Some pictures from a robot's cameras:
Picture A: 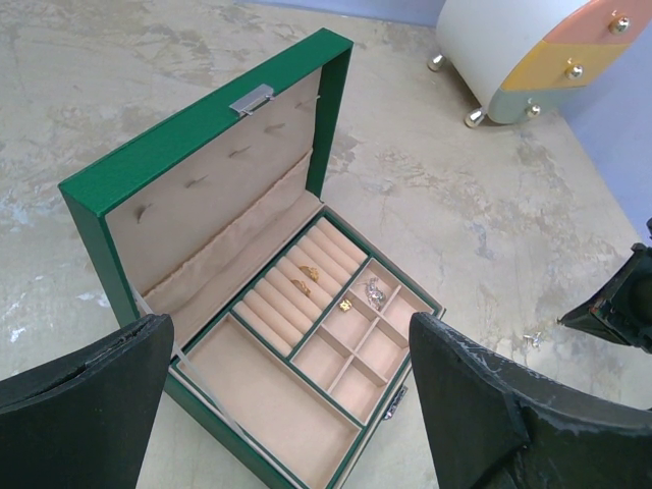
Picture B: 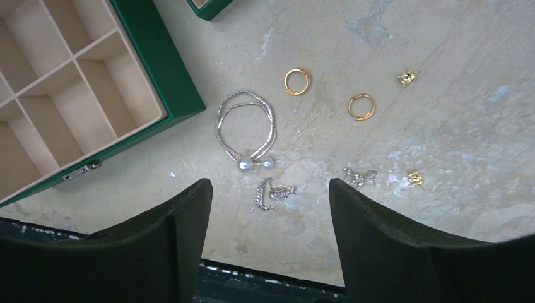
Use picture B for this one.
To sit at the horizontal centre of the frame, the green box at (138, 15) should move right.
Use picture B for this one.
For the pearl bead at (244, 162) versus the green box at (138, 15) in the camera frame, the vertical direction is down.
